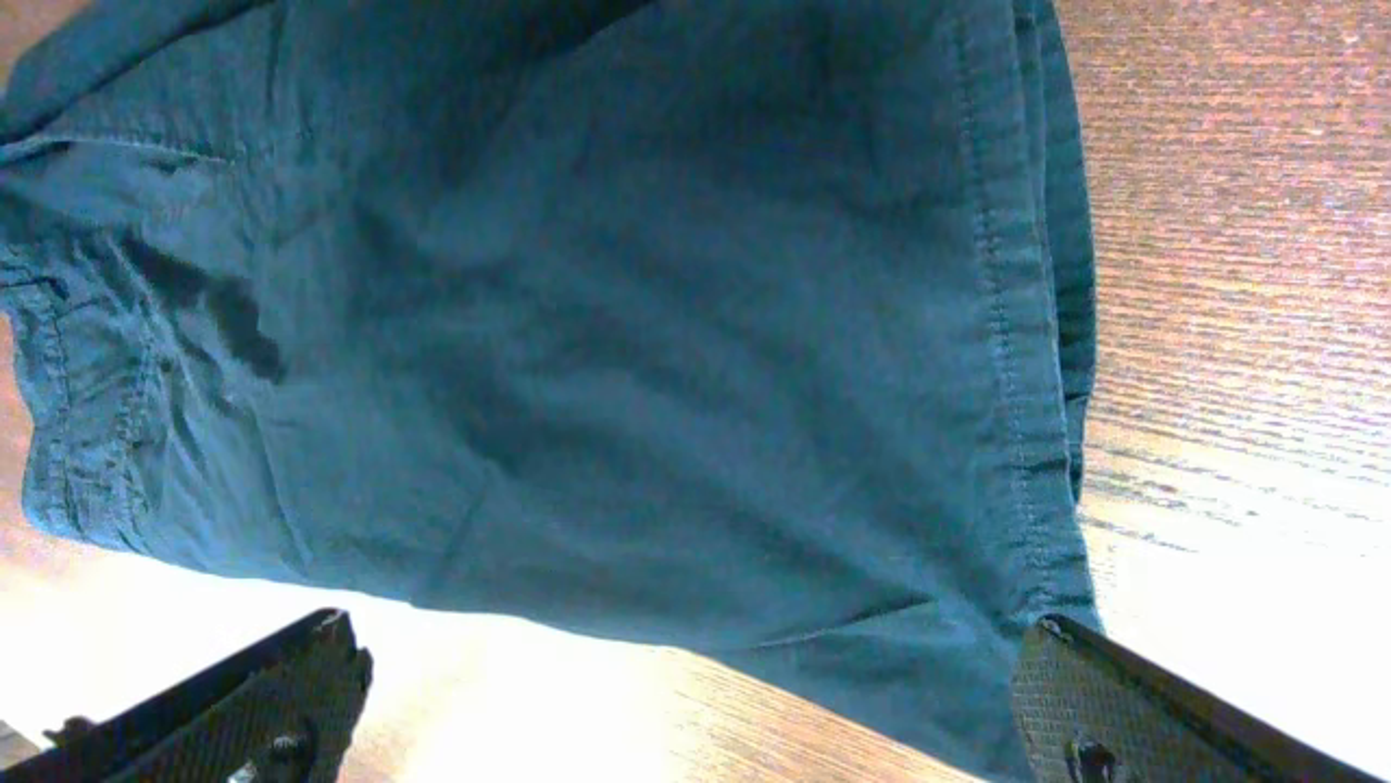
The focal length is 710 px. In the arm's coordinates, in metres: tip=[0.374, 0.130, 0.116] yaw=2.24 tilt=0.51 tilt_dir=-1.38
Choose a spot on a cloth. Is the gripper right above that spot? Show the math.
Cloth: pixel (548, 305)
Going straight down, the gripper lands at: (866, 450)
Error right in the picture ≈ -0.094 m
Error up in the picture ≈ 0.035 m
Picture right, in the arm's axes = (cos(yaw), sin(yaw)) = (cos(2.24), sin(2.24)) = (-0.620, 0.784)
Picture up, in the arm's axes = (-sin(yaw), cos(yaw)) = (-0.784, -0.620)
Move = error right × picture right + error up × picture up = -0.094 × (-0.620, 0.784) + 0.035 × (-0.784, -0.620) = (0.031, -0.095) m
Goal = tip + move = (0.374, 0.130) + (0.031, -0.095) = (0.405, 0.035) m
Distance to move = √(0.031² + (-0.095)²) = 0.100 m
Lined up (within 0.02 m)? 0.100 ≥ 0.02, so no
